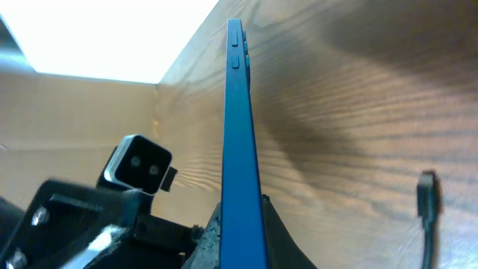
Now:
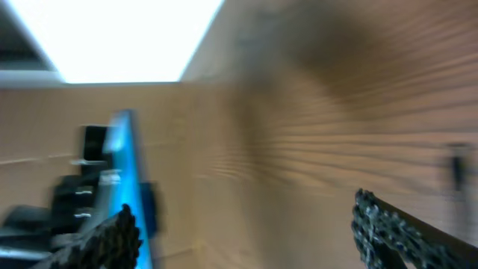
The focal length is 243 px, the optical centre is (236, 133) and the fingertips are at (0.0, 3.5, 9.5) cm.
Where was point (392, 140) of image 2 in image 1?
[366, 162]
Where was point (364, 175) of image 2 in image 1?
[336, 195]
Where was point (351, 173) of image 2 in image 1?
[323, 193]
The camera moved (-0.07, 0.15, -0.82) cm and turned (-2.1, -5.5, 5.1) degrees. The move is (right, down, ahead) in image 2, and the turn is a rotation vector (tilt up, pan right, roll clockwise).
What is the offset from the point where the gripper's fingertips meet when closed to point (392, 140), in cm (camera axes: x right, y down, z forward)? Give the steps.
Match in image 1: (366, 162)
Lens distortion: small
Without the rotation = (366, 162) rotated by (2.1, 5.5, -5.1) degrees = (399, 141)
Parallax in x = 399 - 392 = 7 px, too small to triangulate
Estimated depth ≈ 19.6 cm
Right of the camera = (x - centre x) · depth / focal length = (392 - 236) · 19.6 / 243 = 12.6 cm
Down from the camera = (y - centre y) · depth / focal length = (140 - 133) · 19.6 / 243 = 0.6 cm
Offset = (right, down, depth) - fingertips = (12.6, 0.6, 19.6) - (0.0, 3.5, 9.5) = (12.6, -2.9, 10.1) cm
Would closing now pinch that exact spot? no
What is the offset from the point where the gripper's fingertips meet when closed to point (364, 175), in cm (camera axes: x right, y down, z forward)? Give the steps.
Match in image 1: (336, 195)
Lens distortion: small
Without the rotation = (336, 195) rotated by (2.1, 5.5, -5.1) degrees = (369, 178)
Parallax in x = 369 - 364 = 5 px, too small to triangulate
Estimated depth ≈ 22.3 cm
Right of the camera = (x - centre x) · depth / focal length = (364 - 236) · 22.3 / 243 = 11.7 cm
Down from the camera = (y - centre y) · depth / focal length = (175 - 133) · 22.3 / 243 = 3.9 cm
Offset = (right, down, depth) - fingertips = (11.7, 3.9, 22.3) - (0.0, 3.5, 9.5) = (11.7, 0.4, 12.8) cm
Would closing now pinch that exact spot? no
